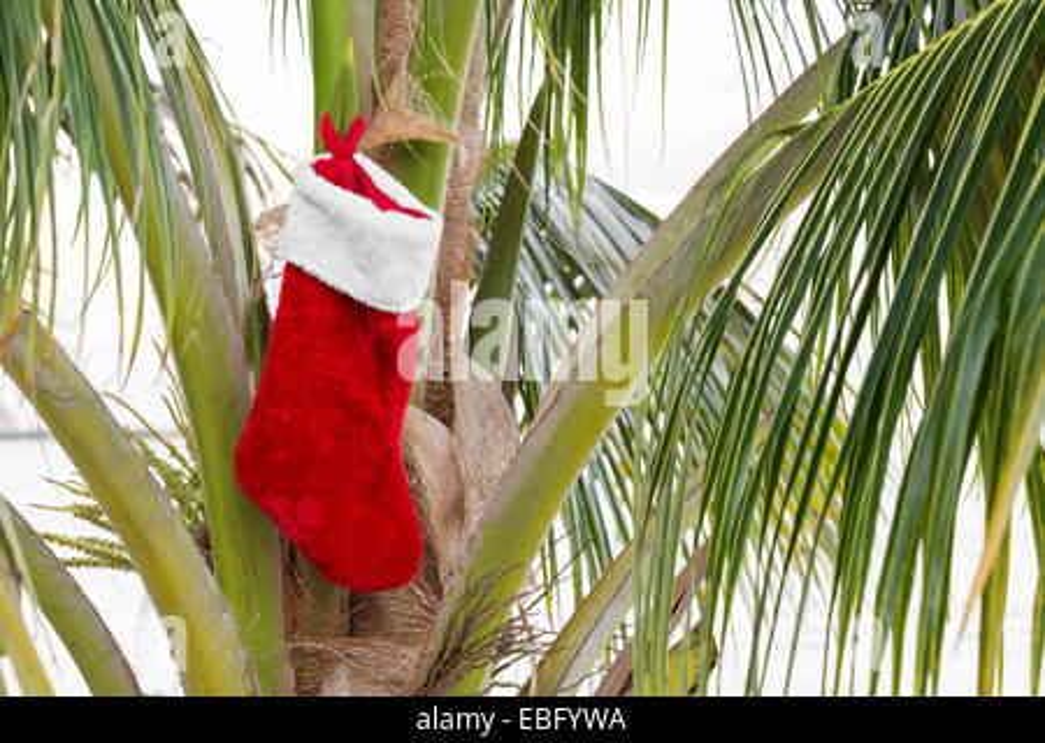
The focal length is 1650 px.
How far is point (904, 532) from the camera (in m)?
1.06
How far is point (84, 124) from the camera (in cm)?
126.5
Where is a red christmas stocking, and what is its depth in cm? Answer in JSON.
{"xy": [342, 372], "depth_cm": 154.5}
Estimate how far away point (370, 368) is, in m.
1.55
